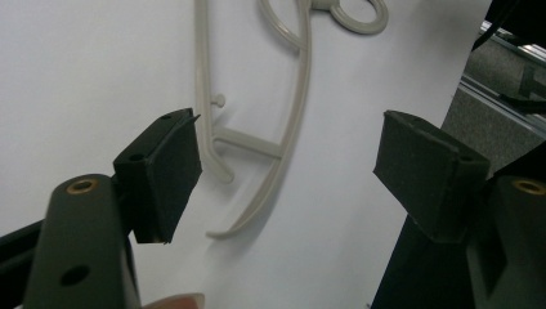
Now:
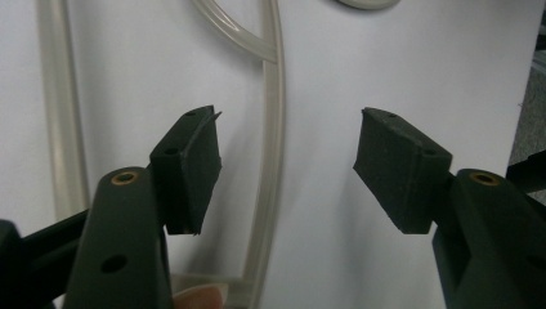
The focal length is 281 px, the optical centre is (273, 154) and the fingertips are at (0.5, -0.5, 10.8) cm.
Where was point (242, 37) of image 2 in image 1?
[289, 35]
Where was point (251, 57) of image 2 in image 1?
[293, 48]
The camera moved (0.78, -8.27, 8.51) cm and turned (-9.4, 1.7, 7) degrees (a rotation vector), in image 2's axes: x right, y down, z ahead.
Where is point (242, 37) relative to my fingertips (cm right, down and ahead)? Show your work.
In image 1: (289, 35)
Lens distortion: small
Without the rotation = (289, 35) rotated by (9.4, -1.7, -7) degrees = (263, -24)
Shift in y = -24 - 37 = -61 px
Pixels from centre = -24 - 154 = -178 px
Depth = (focal length * move down - pixels from centre * move ahead) / shift = (281 * (-8.27) - (-178) * 8.51) / (-61) = (-2323.87 - (-1514.78)) / (-61) = -809.09 / (-61) = 13.3 cm
Right of the camera = (x - centre x) * depth / focal length = (242 - 273) * 13.3 / 281 = -1.5 cm
Down from the camera = (y - centre y) * depth / focal length = (37 - 154) * 13.3 / 281 = -5.5 cm
Offset = (right, down, depth) - fingertips = (-1.5, -5.5, 13.3) - (0.5, -0.5, 10.8) = (-2.0, -5.0, 2.5) cm
Between the fingers? no
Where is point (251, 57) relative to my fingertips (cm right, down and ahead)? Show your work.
In image 1: (293, 48)
Lens distortion: small
Without the rotation = (293, 48) rotated by (9.4, -1.7, -7) degrees = (269, -10)
Shift in y = -10 - 57 = -67 px
Pixels from centre = -10 - 154 = -164 px
Depth = (focal length * move down - pixels from centre * move ahead) / shift = (281 * (-8.27) - (-164) * 8.51) / (-67) = (-2323.87 - (-1395.64)) / (-67) = -928.23 / (-67) = 13.9 cm
Right of the camera = (x - centre x) * depth / focal length = (251 - 273) * 13.9 / 281 = -1.1 cm
Down from the camera = (y - centre y) * depth / focal length = (57 - 154) * 13.9 / 281 = -4.8 cm
Offset = (right, down, depth) - fingertips = (-1.1, -4.8, 13.9) - (0.5, -0.5, 10.8) = (-1.6, -4.3, 3.1) cm
Between the fingers? no
